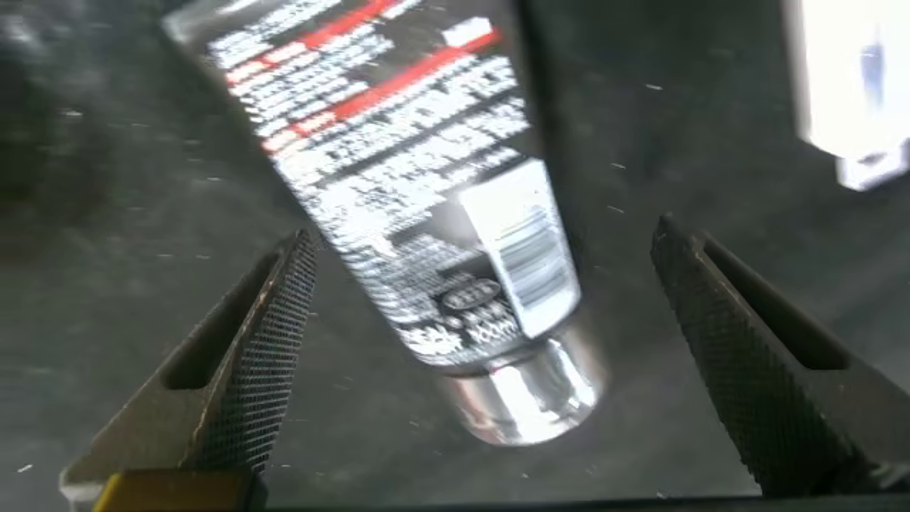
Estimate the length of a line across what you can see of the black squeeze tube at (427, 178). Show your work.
Real span ≈ 5.7 cm
Endpoints: (335, 248), (531, 100)
Apparent span = √((531 - 335)² + (248 - 100)²) = 246 px
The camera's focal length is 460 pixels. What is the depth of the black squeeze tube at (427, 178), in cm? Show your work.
Distance = focal length × real span / apparent span = 460 × 5.7 / 246 = 10.7 cm
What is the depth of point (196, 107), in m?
0.12
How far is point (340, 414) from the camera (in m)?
0.18
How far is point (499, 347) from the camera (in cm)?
10.7
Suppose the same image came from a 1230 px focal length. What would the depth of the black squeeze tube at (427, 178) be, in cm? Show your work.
Distance = focal length × real span / apparent span = 1230 × 5.7 / 246 = 28.5 cm
